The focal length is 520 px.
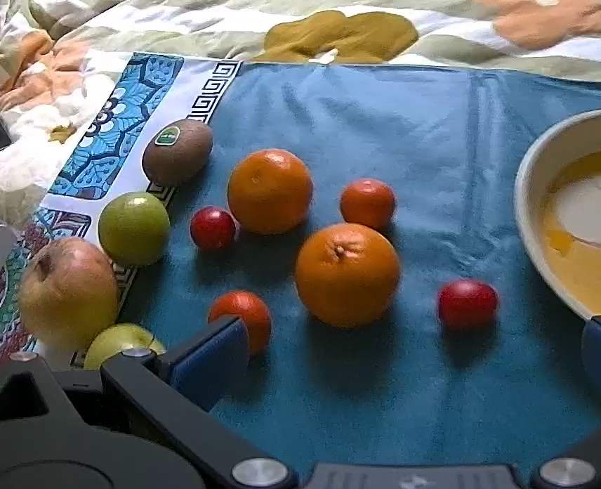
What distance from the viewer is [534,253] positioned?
28.2cm

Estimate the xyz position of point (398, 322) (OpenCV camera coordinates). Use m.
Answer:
(0.058, 0.047, 0.313)

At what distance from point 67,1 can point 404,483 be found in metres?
1.25

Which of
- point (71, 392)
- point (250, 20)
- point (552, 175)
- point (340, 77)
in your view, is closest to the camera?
point (71, 392)

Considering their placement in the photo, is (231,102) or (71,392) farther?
(231,102)

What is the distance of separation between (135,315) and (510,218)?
267 mm

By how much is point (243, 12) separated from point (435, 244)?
2.493 ft

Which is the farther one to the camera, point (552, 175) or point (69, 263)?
point (552, 175)

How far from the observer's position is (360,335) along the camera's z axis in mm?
313

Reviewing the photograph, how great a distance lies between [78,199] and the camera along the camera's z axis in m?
0.42

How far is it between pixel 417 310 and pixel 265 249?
11.2 cm

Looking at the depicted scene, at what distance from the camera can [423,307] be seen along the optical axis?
12.39 inches

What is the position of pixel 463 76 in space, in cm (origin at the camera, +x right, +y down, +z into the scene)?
(14.1, -14.9, 43.0)

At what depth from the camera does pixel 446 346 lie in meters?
0.30

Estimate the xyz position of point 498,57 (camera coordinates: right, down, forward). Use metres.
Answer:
(0.303, -0.293, 0.739)

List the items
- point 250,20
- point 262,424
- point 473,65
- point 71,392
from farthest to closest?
point 250,20
point 473,65
point 262,424
point 71,392

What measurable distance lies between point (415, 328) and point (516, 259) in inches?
3.16

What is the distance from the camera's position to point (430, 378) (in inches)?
11.32

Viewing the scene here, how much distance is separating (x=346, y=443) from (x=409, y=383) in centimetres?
5.0

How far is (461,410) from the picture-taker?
0.27m

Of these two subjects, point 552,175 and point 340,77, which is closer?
point 552,175

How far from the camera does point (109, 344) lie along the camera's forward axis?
0.29 meters

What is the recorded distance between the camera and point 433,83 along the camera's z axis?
0.43 metres
